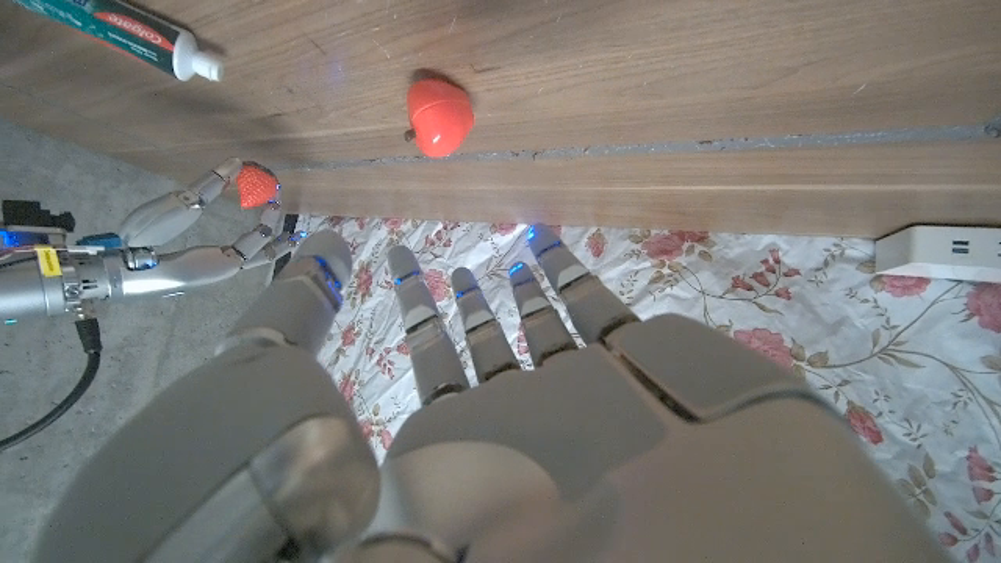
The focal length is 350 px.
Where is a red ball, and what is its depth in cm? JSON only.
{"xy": [441, 114], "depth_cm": 29.1}
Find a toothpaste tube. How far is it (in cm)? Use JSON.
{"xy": [119, 28], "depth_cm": 27.4}
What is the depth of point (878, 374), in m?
0.443
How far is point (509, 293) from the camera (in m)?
0.680
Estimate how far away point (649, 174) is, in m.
0.406
